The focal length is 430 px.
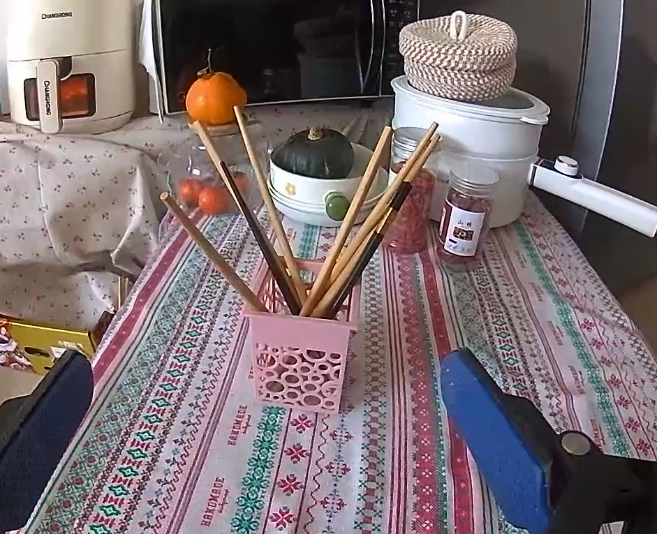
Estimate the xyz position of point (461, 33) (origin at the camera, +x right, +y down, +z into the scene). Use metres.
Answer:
(0.190, -0.307, 0.502)

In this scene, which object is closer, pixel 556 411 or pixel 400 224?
pixel 556 411

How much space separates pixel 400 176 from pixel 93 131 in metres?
0.569

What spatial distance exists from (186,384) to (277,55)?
52.0 cm

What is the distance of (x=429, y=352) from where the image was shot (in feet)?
1.308

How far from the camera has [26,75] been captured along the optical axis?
521 millimetres

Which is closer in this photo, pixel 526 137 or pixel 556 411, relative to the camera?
pixel 556 411

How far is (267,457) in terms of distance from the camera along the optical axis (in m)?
0.296

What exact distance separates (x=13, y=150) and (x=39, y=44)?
0.181m

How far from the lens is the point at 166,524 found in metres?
0.237

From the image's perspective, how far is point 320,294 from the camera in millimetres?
331

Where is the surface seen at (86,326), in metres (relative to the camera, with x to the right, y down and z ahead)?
(-0.451, 0.120, 0.715)

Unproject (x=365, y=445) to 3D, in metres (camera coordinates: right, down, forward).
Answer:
(0.031, 0.137, 0.310)

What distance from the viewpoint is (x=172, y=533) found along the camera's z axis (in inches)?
9.14

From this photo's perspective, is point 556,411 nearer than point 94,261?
Yes

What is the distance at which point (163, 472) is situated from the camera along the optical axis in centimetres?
27.2

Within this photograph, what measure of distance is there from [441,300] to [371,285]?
82 mm

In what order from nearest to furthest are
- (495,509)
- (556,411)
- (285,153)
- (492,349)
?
1. (495,509)
2. (556,411)
3. (492,349)
4. (285,153)

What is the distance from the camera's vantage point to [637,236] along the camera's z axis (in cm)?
81.7

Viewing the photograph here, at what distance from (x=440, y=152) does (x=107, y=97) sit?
53.3 centimetres

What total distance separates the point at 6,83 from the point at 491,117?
2.869 ft

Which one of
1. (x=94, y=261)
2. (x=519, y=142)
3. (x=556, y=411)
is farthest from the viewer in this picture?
(x=94, y=261)

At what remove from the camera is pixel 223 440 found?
304 mm
